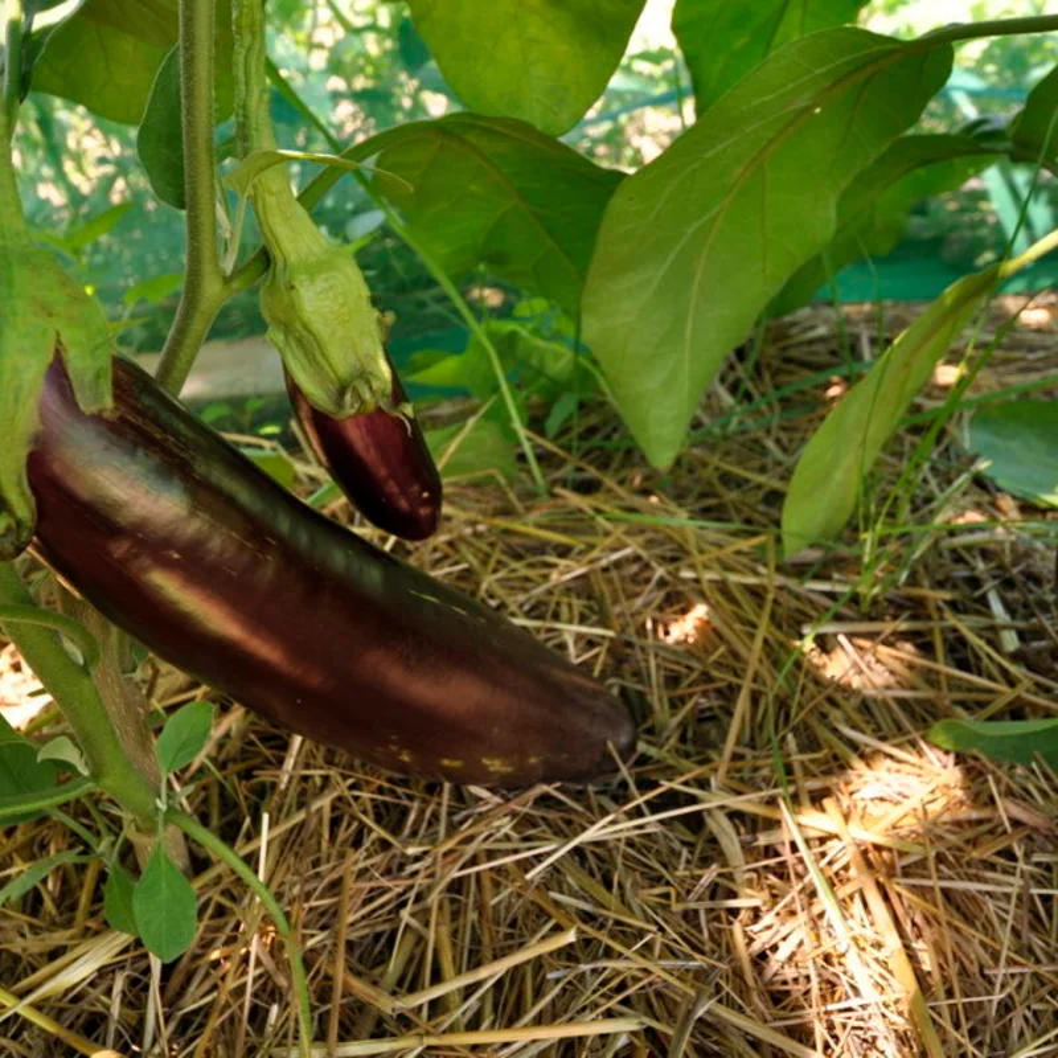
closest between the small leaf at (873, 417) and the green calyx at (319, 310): green calyx
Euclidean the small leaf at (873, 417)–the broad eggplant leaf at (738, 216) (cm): 8.6
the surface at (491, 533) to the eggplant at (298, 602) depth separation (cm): 22.2
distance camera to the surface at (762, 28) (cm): 66.9
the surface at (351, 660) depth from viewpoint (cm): 51.7
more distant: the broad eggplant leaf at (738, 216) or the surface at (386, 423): broad eggplant leaf at (738, 216)
